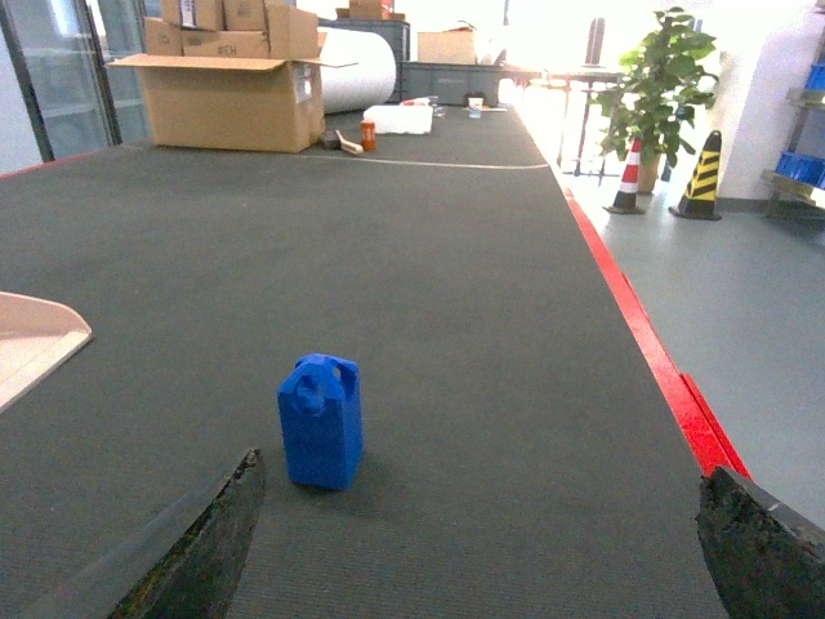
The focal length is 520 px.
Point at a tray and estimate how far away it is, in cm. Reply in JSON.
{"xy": [32, 338], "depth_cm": 53.2}
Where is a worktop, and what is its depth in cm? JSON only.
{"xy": [426, 285], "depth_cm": 70.1}
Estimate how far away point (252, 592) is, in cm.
29.8
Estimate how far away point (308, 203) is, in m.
1.039
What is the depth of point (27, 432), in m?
0.414
